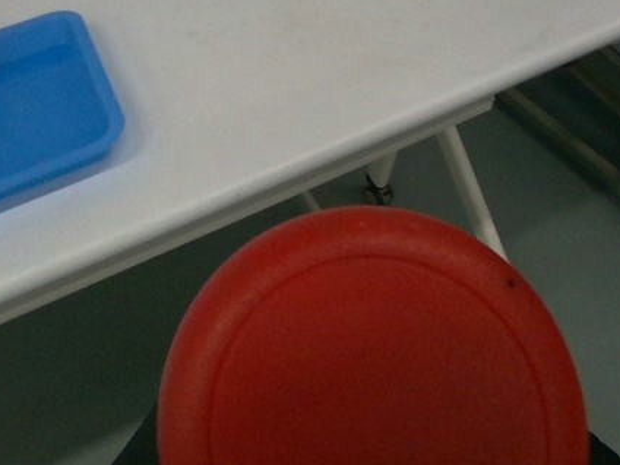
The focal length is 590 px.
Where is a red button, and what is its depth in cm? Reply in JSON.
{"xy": [372, 366], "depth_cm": 7.3}
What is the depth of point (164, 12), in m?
0.69
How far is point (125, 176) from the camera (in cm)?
50.8
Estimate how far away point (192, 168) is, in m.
0.51
